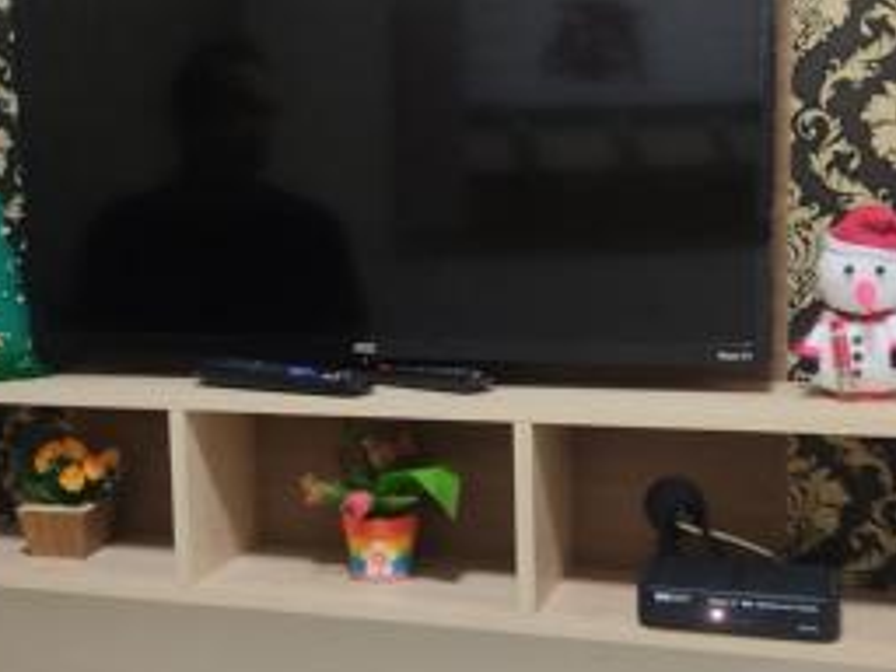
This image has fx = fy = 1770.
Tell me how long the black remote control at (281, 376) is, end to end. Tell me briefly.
Around 16 cm long.

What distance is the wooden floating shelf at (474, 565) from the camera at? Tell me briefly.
Somewhere near 171 cm.

